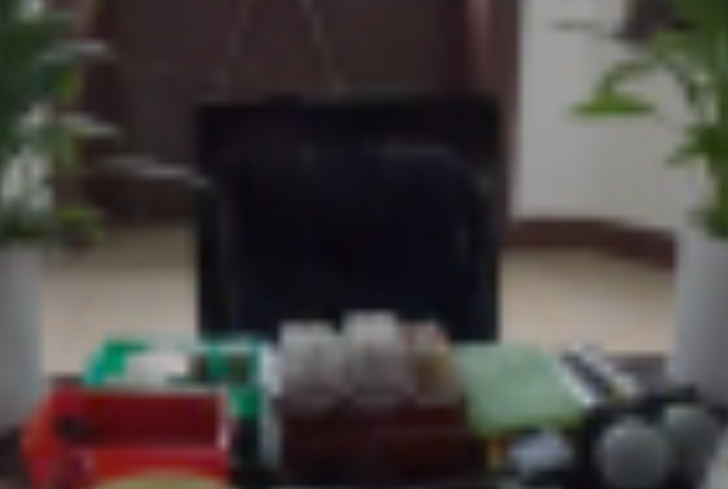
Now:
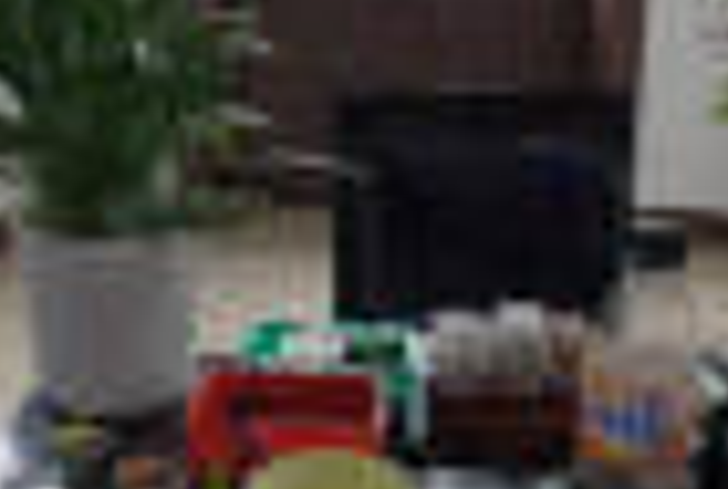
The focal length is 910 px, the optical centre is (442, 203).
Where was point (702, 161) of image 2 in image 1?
[578, 167]
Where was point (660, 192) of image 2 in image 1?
[540, 201]
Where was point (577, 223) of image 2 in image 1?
[443, 233]
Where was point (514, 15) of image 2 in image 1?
[389, 25]
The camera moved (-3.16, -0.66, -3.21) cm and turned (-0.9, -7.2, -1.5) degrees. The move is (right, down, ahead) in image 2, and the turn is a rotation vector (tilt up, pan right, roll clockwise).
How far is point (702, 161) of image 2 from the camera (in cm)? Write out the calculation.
In image 1: (578, 167)
Lens distortion: small
Corrected for the turn = (578, 167) rotated by (0.9, 7.2, 1.5) degrees = (699, 157)
Parallax in y = 157 - 161 = -4 px, too small to triangulate
Depth by eye: about 361.1 cm
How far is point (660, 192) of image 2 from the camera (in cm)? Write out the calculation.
In image 1: (540, 201)
Lens distortion: small
Corrected for the turn = (540, 201) rotated by (0.9, 7.2, 1.5) degrees = (658, 191)
Parallax in x = 658 - 660 = -2 px, too small to triangulate
Depth by eye: about 365.3 cm
